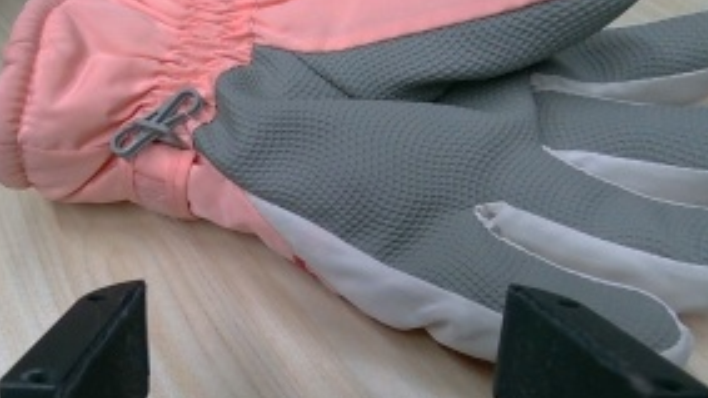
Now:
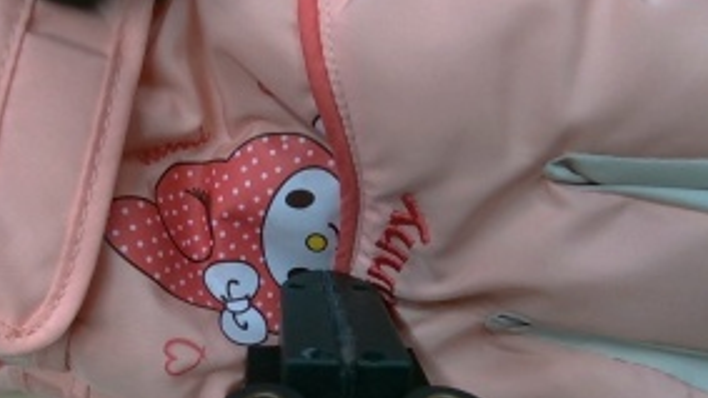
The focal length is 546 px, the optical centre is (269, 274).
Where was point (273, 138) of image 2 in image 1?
out of view
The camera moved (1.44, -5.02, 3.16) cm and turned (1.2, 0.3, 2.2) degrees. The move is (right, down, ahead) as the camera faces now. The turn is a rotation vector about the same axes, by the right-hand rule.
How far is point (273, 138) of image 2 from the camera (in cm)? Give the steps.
Same point in image 1: out of view, so can't triangulate
Depth by eye: about 9.4 cm
